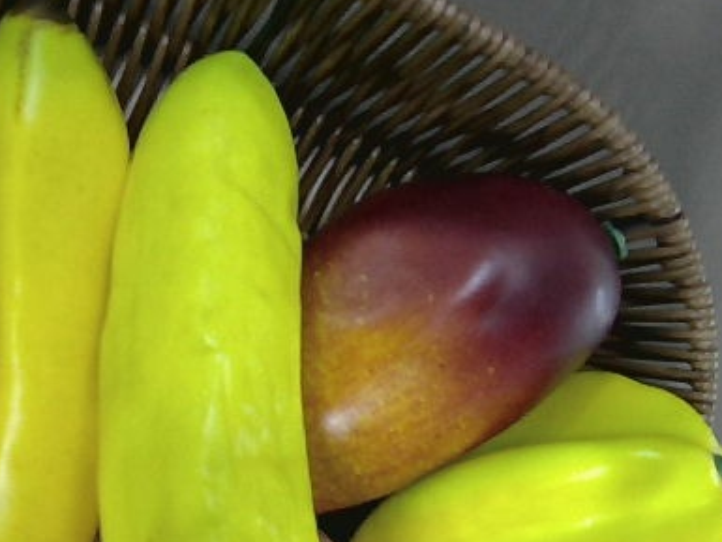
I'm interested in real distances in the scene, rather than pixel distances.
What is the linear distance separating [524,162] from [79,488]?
13.1 cm

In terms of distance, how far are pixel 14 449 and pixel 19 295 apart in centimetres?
3.2

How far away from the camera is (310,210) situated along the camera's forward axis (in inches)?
9.24

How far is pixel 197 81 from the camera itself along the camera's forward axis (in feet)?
0.58

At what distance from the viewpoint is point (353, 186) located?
0.23m

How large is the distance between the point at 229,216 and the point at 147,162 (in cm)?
2.3

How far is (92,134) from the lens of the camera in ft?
0.58

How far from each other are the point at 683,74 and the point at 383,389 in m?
0.14

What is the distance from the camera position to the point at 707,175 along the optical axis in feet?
0.86

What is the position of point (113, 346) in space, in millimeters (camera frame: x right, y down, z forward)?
(-49, 15, 167)

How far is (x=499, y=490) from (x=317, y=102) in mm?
105

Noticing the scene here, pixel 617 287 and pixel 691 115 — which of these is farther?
pixel 691 115

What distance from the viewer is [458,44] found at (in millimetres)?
194

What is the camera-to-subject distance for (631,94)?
25.0cm

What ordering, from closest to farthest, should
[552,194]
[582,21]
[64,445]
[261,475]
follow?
[261,475]
[64,445]
[552,194]
[582,21]

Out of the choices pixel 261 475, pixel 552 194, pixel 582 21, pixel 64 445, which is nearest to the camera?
pixel 261 475

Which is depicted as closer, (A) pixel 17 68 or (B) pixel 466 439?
(A) pixel 17 68

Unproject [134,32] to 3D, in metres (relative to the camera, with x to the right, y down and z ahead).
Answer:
(-0.055, -0.058, 0.210)

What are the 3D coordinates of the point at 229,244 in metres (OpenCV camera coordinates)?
(-0.025, -0.005, 0.163)

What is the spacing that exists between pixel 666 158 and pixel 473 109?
7.7cm

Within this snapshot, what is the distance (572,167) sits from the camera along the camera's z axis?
215mm

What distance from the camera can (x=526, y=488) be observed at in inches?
7.48

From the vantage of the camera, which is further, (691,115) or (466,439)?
(691,115)
